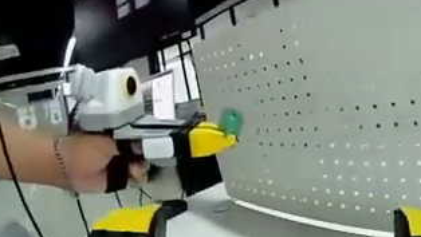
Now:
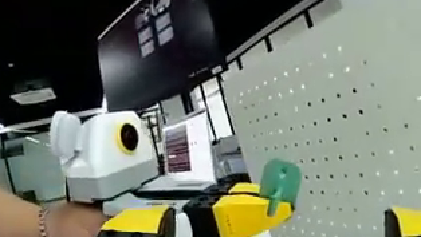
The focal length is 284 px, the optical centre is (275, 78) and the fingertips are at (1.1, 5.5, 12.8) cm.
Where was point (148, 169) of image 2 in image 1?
[139, 109]
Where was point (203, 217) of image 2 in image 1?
[182, 140]
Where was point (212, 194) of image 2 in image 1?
[187, 127]
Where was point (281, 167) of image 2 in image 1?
[231, 112]
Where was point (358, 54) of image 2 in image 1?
[321, 35]
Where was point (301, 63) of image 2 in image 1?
[266, 39]
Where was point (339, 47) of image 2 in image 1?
[303, 27]
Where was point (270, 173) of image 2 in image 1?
[224, 116]
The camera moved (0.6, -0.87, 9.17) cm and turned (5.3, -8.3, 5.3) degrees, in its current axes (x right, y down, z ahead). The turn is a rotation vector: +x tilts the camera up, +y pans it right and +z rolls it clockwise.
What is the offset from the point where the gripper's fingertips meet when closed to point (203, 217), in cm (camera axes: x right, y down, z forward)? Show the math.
Same point in image 1: (182, 140)
Lens distortion: too large to triangulate
Depth by eye ≈ 15.9 cm
Right of the camera ≈ -4.5 cm
Down from the camera ≈ 8.8 cm
From the fingertips = (right, down, depth) - fingertips = (-4.5, 8.8, 15.9) - (1.1, 5.5, 12.8) = (-5.6, 3.3, 3.1) cm
Between the fingers? no
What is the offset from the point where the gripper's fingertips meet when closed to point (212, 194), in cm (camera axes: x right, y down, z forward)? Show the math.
Same point in image 1: (187, 127)
Lens distortion: too large to triangulate
Depth by eye ≈ 18.7 cm
Right of the camera ≈ -4.5 cm
Down from the camera ≈ 8.3 cm
From the fingertips = (right, down, depth) - fingertips = (-4.5, 8.3, 18.7) - (1.1, 5.5, 12.8) = (-5.6, 2.8, 5.9) cm
Between the fingers? no
